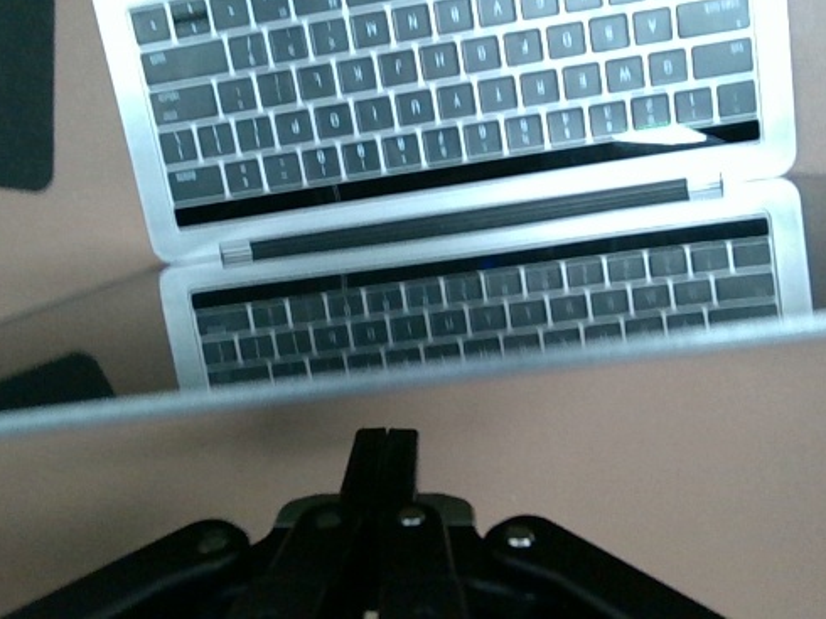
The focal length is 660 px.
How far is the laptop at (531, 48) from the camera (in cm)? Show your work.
True size ≈ 30.5 cm
Edge pixels: (111, 78), (787, 31)
Size in the image = √((787 − 111)² + (78 − 31)²) = 678 px
Depth = focal length × true size ÷ size in the image = 660 × 30.5 ÷ 678 = 29.7 cm
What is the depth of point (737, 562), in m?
0.334
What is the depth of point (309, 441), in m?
0.337
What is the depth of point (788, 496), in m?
0.326
